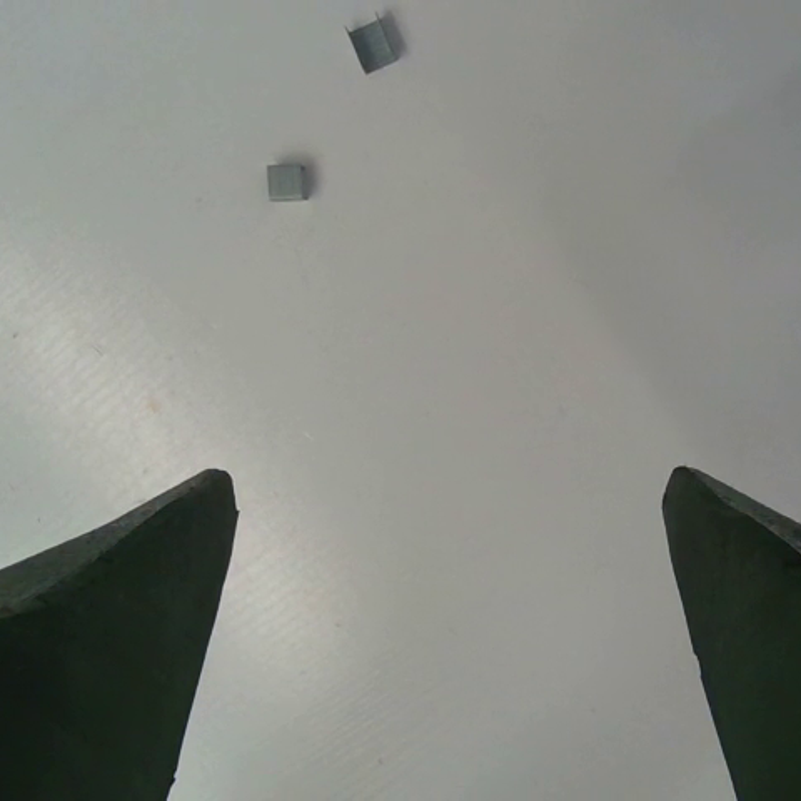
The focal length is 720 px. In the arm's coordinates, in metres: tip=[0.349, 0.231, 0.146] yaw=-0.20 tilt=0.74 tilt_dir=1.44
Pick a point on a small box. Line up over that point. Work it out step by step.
Small box: pixel (286, 174)
Spot straight below the gripper: (470, 390)
Error right in the picture ≈ -0.069 m
Error up in the picture ≈ 0.082 m
Picture right, in the arm's axes = (cos(yaw), sin(yaw)) = (cos(-0.20), sin(-0.20)) = (0.980, -0.199)
Picture up, in the arm's axes = (-sin(yaw), cos(yaw)) = (0.199, 0.980)
Move = error right · picture right + error up · picture up = -0.069 · (0.980, -0.199) + 0.082 · (0.199, 0.980) = (-0.051, 0.094) m
Target = tip + move = (0.349, 0.231) + (-0.051, 0.094) = (0.298, 0.325) m
Length of the move = √((-0.051)² + 0.094²) = 0.107 m
Already lined up (within 0.02 m)? 0.107 ≥ 0.02, so no
